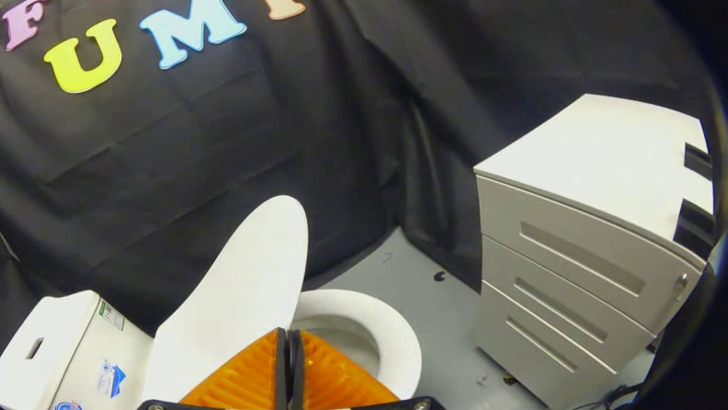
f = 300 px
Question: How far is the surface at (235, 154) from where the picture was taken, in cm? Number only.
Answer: 102.9

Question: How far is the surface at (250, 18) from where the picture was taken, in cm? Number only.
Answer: 95.2

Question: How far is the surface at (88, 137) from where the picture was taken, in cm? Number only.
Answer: 71.3

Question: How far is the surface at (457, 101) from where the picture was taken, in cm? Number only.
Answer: 96.9

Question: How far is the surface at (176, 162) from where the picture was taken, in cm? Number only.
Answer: 91.8

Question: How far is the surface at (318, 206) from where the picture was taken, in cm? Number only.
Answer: 123.7

